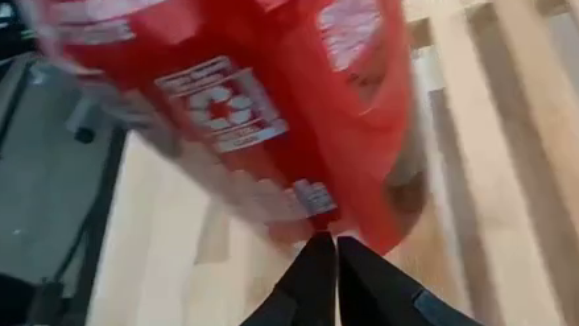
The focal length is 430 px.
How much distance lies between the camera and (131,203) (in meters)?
0.418

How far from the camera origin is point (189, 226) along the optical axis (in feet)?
1.253

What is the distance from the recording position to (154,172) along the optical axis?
0.427 m

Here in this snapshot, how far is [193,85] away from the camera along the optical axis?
83 millimetres

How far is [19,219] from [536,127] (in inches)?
76.79

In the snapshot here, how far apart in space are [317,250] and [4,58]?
732 millimetres

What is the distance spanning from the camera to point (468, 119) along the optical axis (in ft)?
0.532

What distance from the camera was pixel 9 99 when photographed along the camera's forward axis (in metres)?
2.150

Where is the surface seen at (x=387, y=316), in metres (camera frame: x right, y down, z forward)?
(0.015, 0.023, 0.064)

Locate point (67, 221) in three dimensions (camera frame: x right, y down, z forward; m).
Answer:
(-0.828, 0.218, 1.613)

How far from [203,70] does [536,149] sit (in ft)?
0.407

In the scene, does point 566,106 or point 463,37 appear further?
point 463,37

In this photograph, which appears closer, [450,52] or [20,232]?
[450,52]

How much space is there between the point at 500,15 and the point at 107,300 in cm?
36.4

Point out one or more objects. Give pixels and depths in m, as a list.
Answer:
- red can (256,85): 0.084 m

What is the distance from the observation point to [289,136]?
0.095 meters

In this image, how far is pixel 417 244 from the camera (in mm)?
146

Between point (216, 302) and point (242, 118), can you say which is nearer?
point (242, 118)
